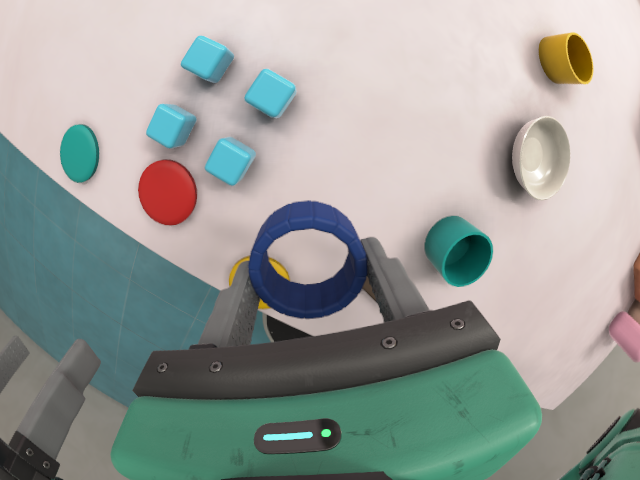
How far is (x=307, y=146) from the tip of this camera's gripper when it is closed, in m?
0.131

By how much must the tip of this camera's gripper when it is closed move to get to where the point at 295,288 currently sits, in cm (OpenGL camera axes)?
(-0.9, -1.7, -0.6)

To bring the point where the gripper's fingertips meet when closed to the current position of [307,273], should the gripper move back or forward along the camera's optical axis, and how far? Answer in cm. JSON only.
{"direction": "forward", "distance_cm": 13.8}

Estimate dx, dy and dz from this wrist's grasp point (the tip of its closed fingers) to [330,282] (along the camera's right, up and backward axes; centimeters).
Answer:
(1.3, -1.3, -0.7)

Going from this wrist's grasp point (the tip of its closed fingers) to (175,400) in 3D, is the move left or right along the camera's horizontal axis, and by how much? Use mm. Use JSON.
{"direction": "left", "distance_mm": 34}

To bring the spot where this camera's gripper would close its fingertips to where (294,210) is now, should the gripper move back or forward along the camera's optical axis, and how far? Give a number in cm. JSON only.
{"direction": "back", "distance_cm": 2.5}

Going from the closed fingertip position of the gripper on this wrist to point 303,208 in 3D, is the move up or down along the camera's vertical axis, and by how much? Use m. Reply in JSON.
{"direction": "up", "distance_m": 0.031}

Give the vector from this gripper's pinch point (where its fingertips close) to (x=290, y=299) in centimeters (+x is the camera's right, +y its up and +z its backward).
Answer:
(-1.1, -2.1, 0.6)

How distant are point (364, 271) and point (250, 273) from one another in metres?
0.061

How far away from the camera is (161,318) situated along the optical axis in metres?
1.382

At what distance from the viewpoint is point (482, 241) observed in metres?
0.264

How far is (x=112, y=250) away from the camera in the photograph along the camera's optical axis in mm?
1181

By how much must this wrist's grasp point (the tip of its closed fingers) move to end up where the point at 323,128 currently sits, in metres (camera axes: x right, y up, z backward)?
(0.010, 0.119, -0.074)

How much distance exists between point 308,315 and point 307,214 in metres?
0.061

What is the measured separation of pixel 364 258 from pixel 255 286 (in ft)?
0.199

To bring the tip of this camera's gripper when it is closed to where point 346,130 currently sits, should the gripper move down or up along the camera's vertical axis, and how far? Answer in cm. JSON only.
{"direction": "up", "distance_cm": 11.8}

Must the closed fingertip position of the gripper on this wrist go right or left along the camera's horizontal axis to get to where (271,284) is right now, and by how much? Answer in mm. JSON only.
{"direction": "left", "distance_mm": 22}

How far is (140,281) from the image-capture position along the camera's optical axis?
126.9 cm

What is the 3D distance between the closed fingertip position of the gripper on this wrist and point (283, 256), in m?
0.132

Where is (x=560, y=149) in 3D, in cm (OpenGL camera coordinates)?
(30.0, 11.3, -22.7)
